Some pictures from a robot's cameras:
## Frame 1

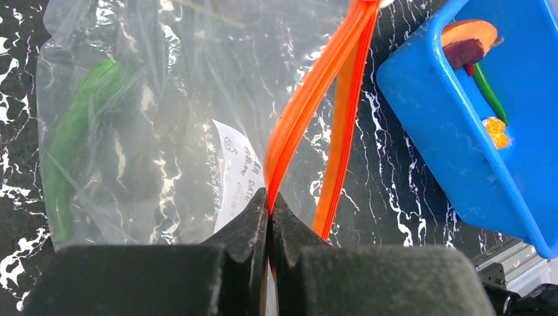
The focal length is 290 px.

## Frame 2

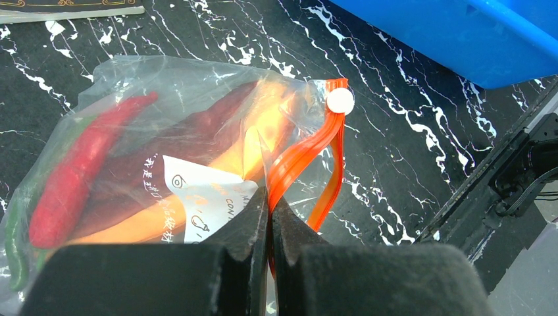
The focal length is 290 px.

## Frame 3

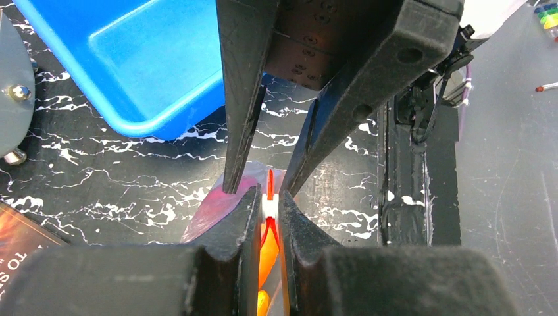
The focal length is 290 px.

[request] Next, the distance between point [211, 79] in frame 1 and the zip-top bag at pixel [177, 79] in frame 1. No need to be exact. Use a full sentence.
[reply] The zip-top bag at pixel [177, 79] in frame 1 lies at a distance from point [211, 79] in frame 1 of about 38mm.
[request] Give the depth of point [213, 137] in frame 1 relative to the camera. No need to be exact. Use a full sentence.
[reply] By my estimate, point [213, 137] in frame 1 is 326mm from the camera.
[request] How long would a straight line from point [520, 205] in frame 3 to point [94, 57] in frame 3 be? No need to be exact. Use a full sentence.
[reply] The distance separating point [520, 205] in frame 3 and point [94, 57] in frame 3 is roughly 748mm.
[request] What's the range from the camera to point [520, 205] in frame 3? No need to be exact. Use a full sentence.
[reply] The distance from the camera to point [520, 205] in frame 3 comes out to 467mm.
